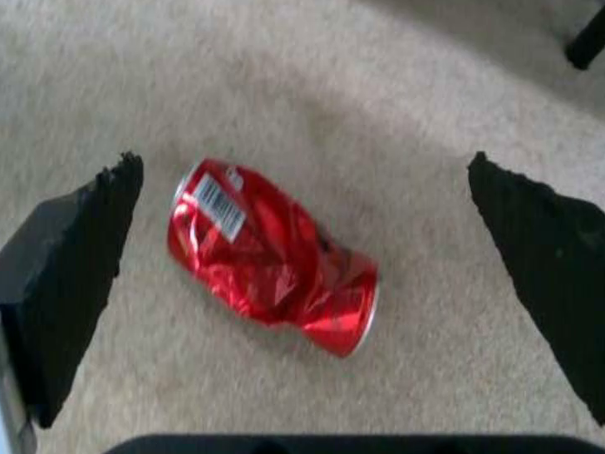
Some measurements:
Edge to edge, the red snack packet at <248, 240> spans 0.075 meters.
